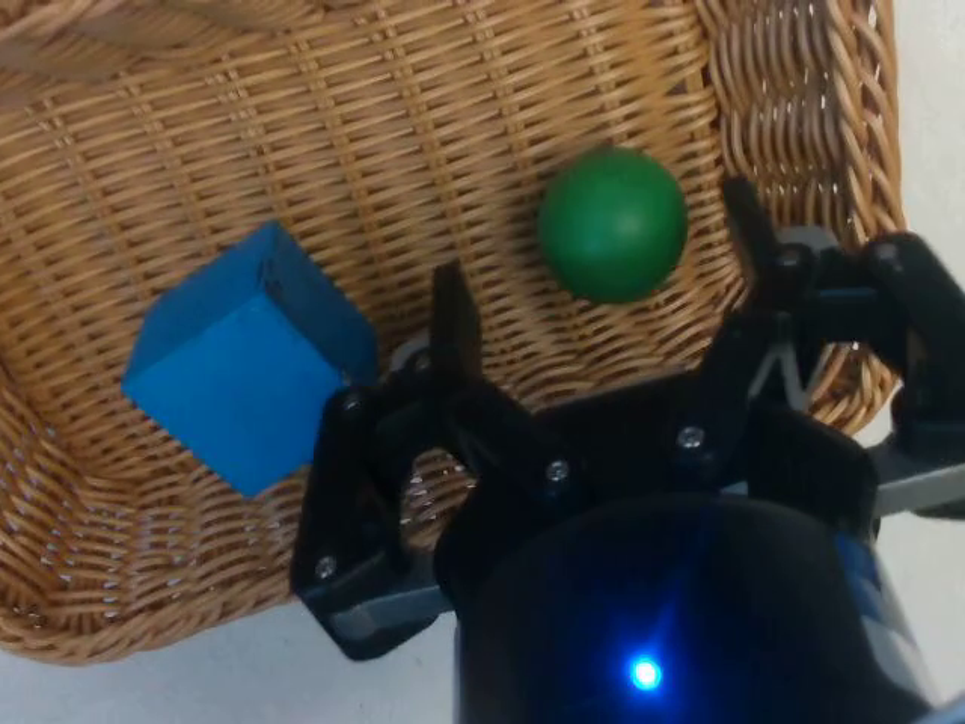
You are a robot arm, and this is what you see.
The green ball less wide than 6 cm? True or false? True
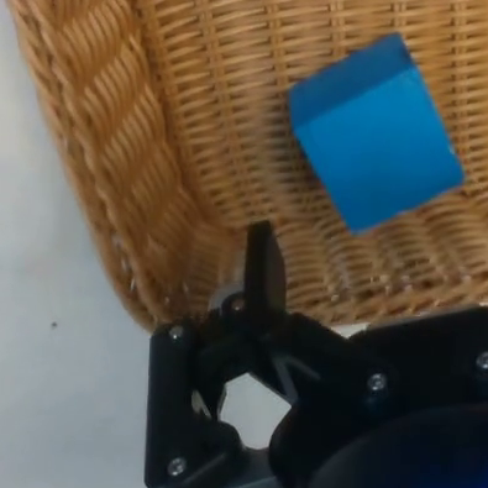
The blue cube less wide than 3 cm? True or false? False
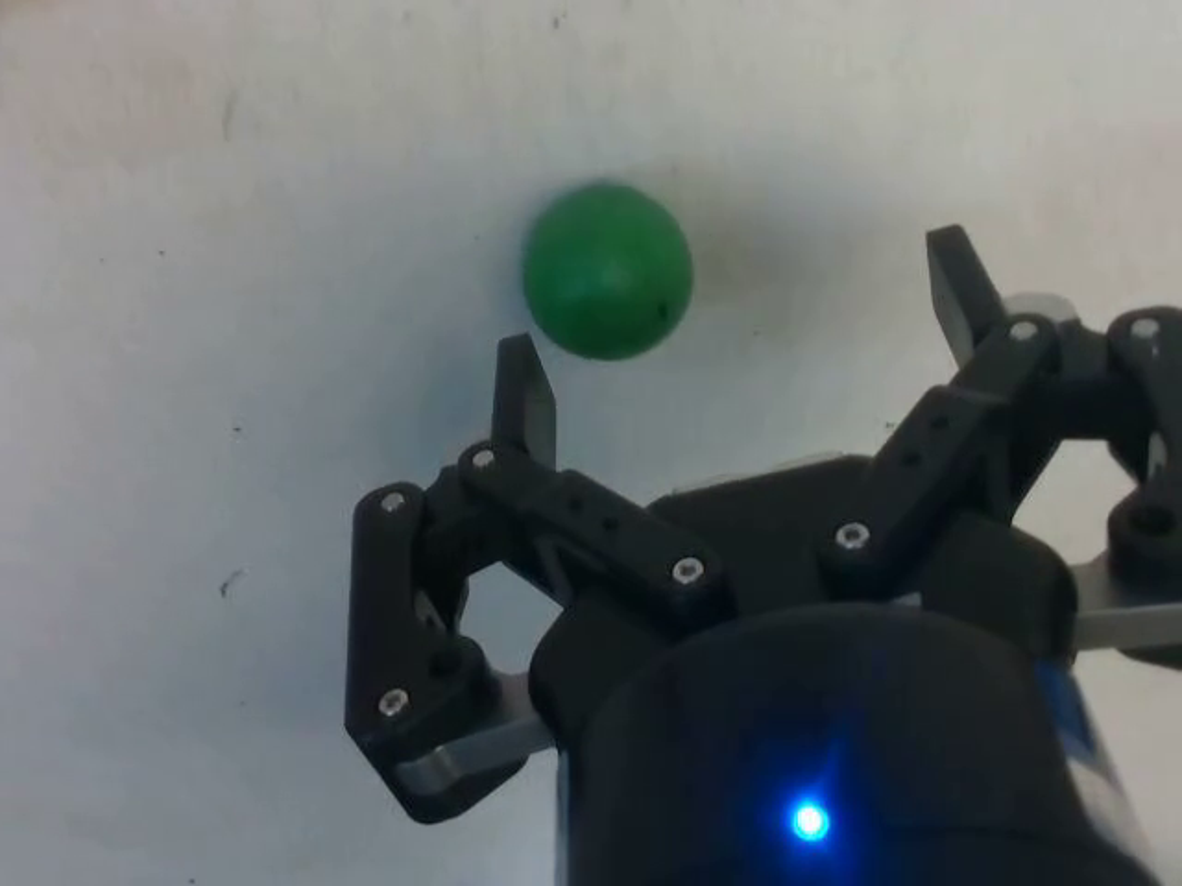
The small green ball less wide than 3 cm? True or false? False
